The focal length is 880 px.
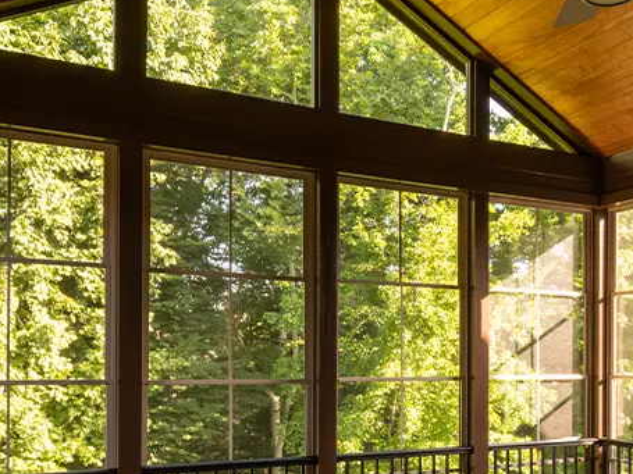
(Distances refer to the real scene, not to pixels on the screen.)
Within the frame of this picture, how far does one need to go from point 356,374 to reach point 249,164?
144 centimetres

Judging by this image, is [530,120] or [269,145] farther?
[530,120]

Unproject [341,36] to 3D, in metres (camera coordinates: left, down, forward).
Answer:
(-0.17, -1.24, 5.52)

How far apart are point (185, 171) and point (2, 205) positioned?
3.17ft

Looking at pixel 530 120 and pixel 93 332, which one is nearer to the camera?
pixel 93 332

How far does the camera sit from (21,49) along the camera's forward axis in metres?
4.73

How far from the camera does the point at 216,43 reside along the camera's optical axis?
5155 mm

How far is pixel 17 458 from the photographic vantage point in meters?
4.47

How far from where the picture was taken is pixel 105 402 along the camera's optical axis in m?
4.71

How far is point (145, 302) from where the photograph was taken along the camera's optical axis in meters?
4.75

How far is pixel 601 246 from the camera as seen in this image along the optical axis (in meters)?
6.18

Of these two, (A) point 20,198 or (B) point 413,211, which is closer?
(A) point 20,198

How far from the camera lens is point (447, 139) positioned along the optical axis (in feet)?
18.6

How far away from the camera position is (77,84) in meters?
4.68

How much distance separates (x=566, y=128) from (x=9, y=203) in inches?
146

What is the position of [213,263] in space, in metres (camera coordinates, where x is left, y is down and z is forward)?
(0.56, 0.15, 5.00)

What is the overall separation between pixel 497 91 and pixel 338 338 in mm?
2083

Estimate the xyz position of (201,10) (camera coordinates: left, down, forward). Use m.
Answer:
(0.64, -1.28, 5.13)

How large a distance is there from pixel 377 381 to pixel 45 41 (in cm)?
270

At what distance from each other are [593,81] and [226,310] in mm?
2743

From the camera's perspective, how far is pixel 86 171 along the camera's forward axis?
15.7ft
